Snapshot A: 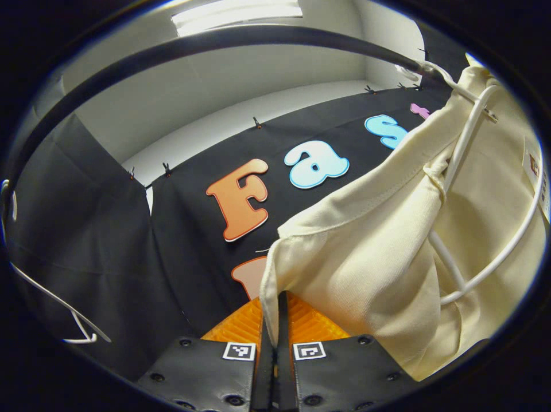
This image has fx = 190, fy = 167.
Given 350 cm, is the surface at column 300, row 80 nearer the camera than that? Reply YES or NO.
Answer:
YES
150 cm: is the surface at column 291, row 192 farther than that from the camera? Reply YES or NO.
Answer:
NO
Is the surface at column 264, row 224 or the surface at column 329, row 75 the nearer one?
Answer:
the surface at column 264, row 224
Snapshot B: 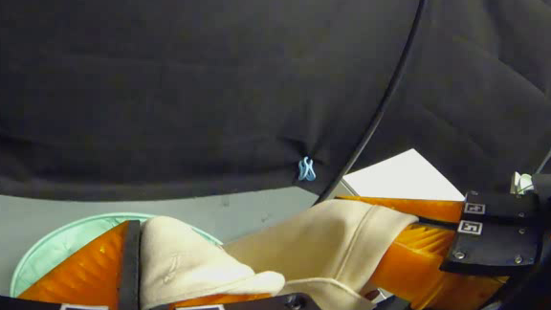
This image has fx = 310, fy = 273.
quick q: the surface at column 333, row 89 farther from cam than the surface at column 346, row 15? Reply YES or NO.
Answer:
YES
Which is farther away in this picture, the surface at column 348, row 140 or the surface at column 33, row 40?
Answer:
the surface at column 348, row 140
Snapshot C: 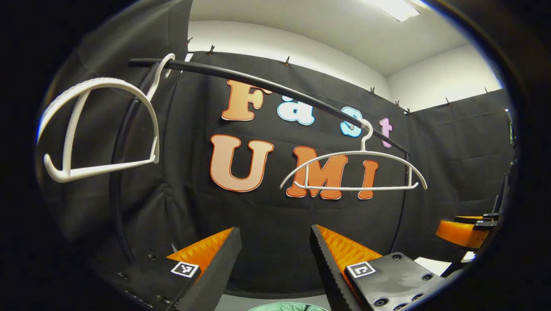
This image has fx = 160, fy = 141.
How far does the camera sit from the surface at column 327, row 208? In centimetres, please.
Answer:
~82.2 cm
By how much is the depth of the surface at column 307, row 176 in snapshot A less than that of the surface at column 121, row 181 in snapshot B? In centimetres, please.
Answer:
33.7 cm
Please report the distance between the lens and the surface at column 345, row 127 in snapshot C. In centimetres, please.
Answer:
~97.1 cm
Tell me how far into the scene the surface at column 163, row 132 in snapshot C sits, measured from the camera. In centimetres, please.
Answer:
~69.6 cm
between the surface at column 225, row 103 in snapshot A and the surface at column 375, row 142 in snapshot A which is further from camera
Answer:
the surface at column 225, row 103 in snapshot A
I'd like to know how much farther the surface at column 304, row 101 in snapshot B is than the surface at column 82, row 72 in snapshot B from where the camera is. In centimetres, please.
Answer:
~44.1 cm
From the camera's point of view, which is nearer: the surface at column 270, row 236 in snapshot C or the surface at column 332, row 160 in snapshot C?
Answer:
the surface at column 270, row 236 in snapshot C
